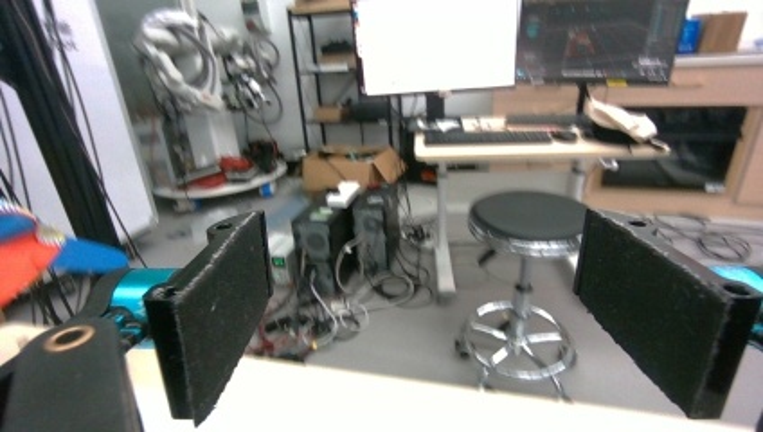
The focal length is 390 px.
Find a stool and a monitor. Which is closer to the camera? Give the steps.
Stool: pixel (526, 222), depth ≈ 95.8 cm
Monitor: pixel (589, 40), depth ≈ 146.2 cm
Compare the depths: 95.8 < 146.2
Answer: stool
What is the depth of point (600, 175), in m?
2.294
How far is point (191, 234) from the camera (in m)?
2.365
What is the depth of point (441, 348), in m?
1.367
